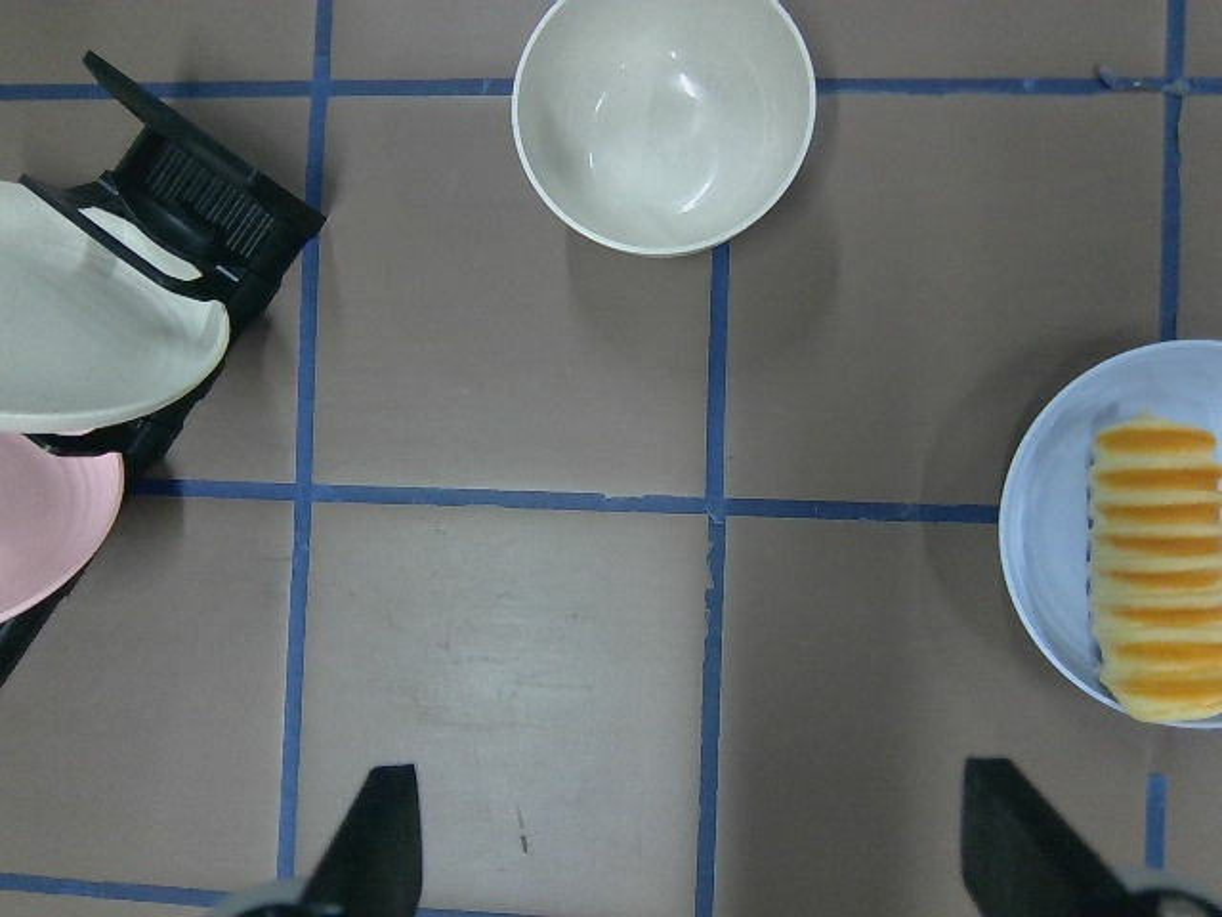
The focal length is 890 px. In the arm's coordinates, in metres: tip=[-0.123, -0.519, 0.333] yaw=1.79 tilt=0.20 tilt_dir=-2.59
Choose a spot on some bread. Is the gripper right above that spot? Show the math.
Bread: at (1156, 575)
Where the gripper would land: (684, 608)
Error right in the image ≈ 0.230 m
Error up in the image ≈ 0.018 m
Image right, in the arm's axes = (cos(yaw), sin(yaw)) = (cos(1.79), sin(1.79)) = (-0.217, 0.976)
Image up, in the arm's axes = (-sin(yaw), cos(yaw)) = (-0.976, -0.217)
Move = error right * image right + error up * image up = 0.230 * (-0.217, 0.976) + 0.018 * (-0.976, -0.217) = (-0.067, 0.221) m
New position = tip + move = (-0.123, -0.519) + (-0.067, 0.221) = (-0.190, -0.298) m
Length of the move = sqrt((-0.067)^2 + 0.221^2) = 0.231 m
Lined up (within 0.02 m)? 0.231 >= 0.02, so no
